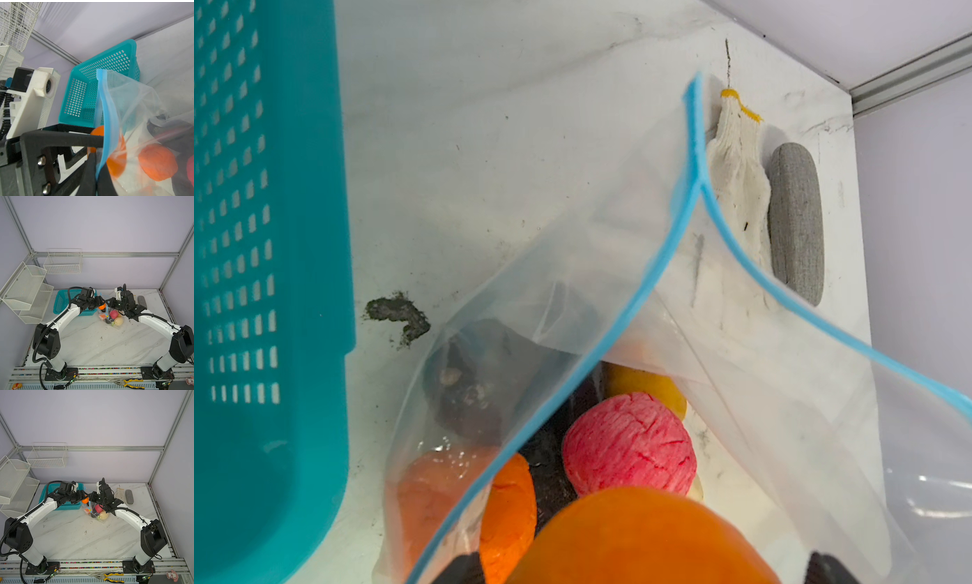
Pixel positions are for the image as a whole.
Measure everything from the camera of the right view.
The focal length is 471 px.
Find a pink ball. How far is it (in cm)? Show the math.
Location: (631, 443)
Edges: (562, 444), (691, 443)
Size in pixels = √((691 − 562)² + (444 − 443)²) = 129 px
Physical size ≈ 6.7 cm
Distance from the camera = focal length × physical size ÷ size in pixels = 471 × 6.7 ÷ 129 = 24.5 cm
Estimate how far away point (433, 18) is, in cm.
27.5
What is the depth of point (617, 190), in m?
0.357
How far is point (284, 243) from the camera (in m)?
0.139
